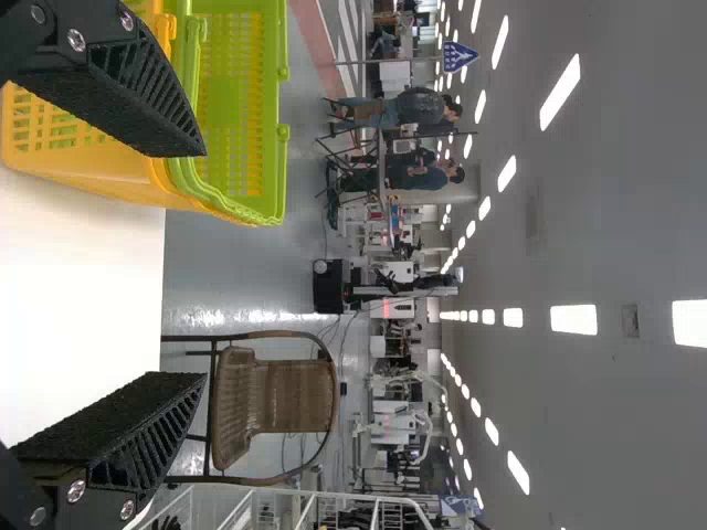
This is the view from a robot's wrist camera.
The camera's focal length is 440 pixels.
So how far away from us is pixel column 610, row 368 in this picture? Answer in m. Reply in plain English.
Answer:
The distance between the camera and pixel column 610, row 368 comes out to 3.61 m.
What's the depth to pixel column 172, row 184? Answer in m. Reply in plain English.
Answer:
In camera coordinates, pixel column 172, row 184 has a depth of 0.36 m.
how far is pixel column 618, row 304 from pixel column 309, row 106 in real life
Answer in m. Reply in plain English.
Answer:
The direct distance between pixel column 309, row 106 and pixel column 618, row 304 works out to 3.57 m.
